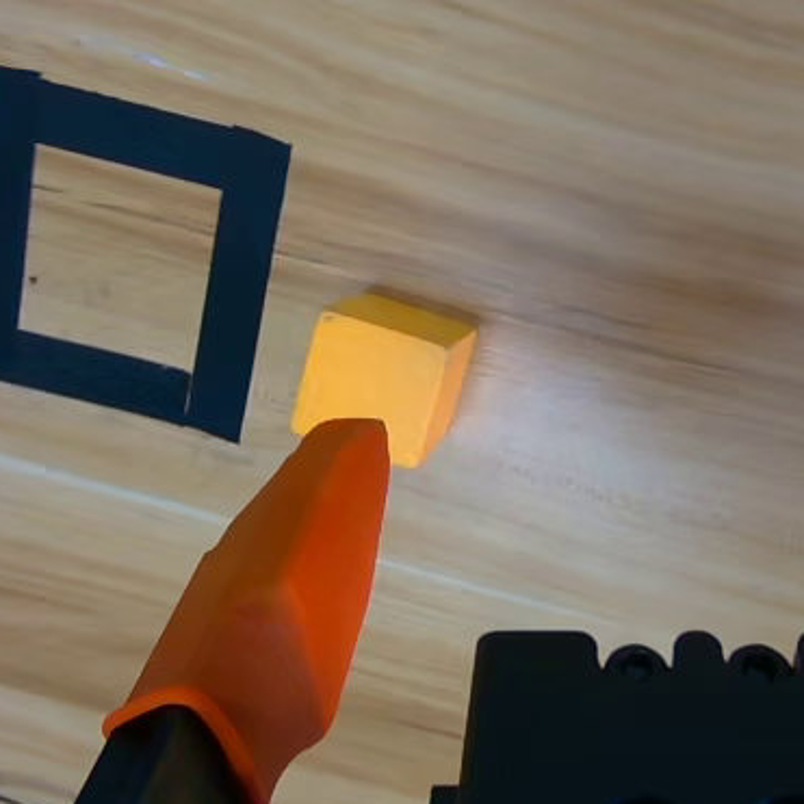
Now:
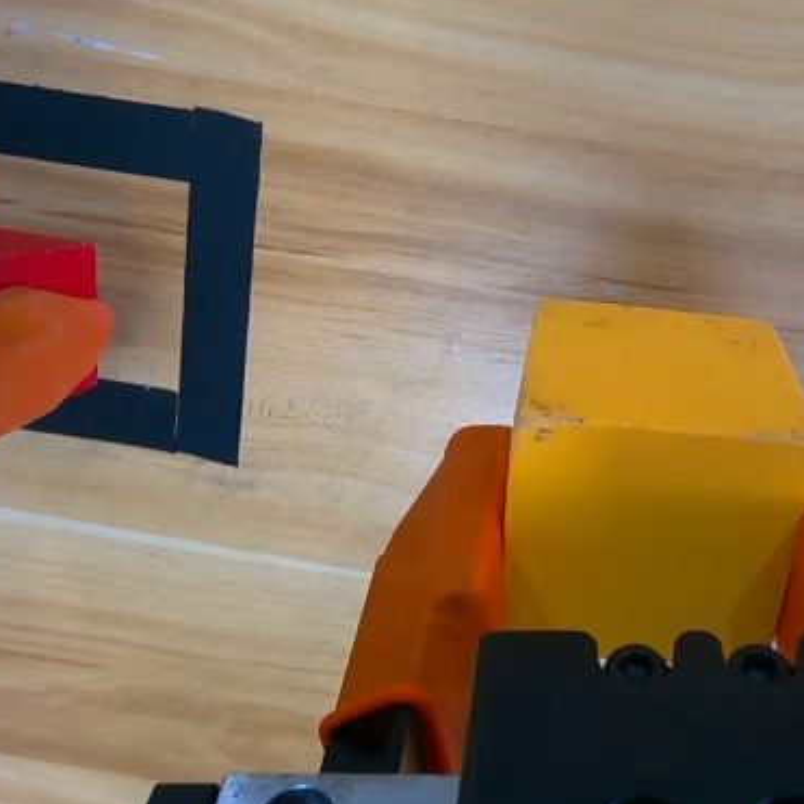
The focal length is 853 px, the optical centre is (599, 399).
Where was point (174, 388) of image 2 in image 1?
[189, 370]
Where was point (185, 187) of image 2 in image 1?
[218, 193]
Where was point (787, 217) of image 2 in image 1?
[744, 274]
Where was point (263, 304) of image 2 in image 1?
[275, 302]
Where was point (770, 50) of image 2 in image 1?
[742, 129]
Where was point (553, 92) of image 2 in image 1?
[551, 145]
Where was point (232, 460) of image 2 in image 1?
[235, 438]
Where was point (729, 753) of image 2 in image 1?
on the gripper
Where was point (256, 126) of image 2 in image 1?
[286, 147]
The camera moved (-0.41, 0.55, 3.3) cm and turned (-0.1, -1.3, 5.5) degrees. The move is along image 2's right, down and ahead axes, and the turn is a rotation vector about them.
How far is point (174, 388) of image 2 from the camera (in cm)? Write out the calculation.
Match in image 1: (189, 370)
Lens distortion: small
Corrected for the turn = (189, 370) rotated by (0.1, 1.3, -5.5) degrees = (212, 407)
Parallax in x = 212 − 174 = 38 px
Pixels from centre = 212 − 599 = -387 px
Depth = (focal length × move right − pixels from centre × move ahead) / parallax = (853 × (-0.41) − (-387) × 3.3) / 38 = (-349.73 − (-1277.1)) / 38 = 927.37 / 38 = 24.4 cm
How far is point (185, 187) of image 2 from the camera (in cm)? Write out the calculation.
Match in image 1: (218, 193)
Lens distortion: small
Corrected for the turn = (218, 193) rotated by (0.1, 1.3, -5.5) degrees = (223, 230)
Parallax in y = 230 − 187 = 43 px
Pixels from centre = 230 − 399 = -169 px
Depth = (focal length × move down − pixels from centre × move ahead) / parallax = (853 × 0.55 − (-169) × 3.3) / 43 = (469.15 − (-557.7)) / 43 = 1026.85 / 43 = 23.9 cm
